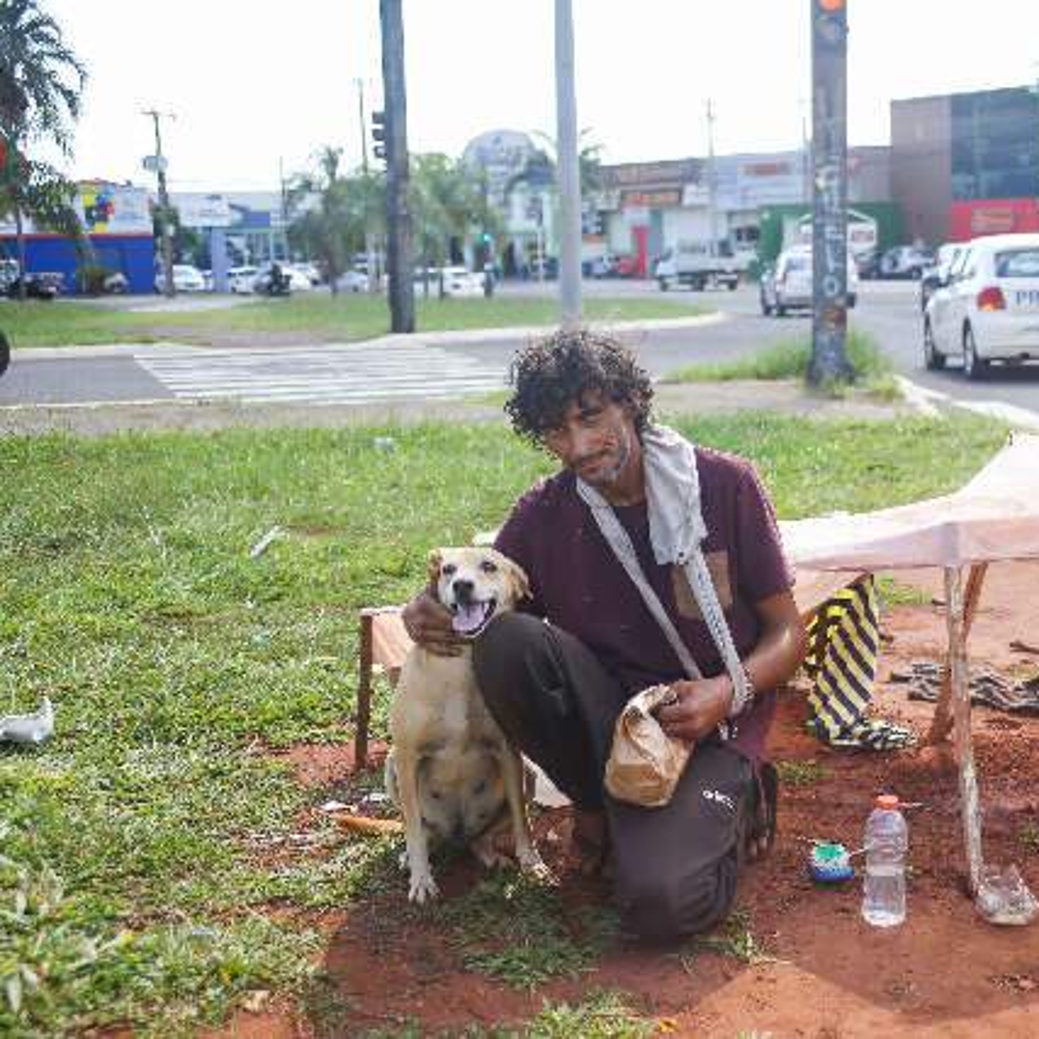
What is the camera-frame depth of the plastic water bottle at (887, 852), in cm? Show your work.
Opposite edges: (886, 793), (883, 928)
Actual size parallel to the image plane ≈ 33.3 cm
Apparent size = √((886 - 883)² + (928 - 793)²) = 135 px
Focal length ≈ 1580 px
Depth = focal length × actual size / apparent size = 1580 × 33.3 / 135 = 389.7 cm
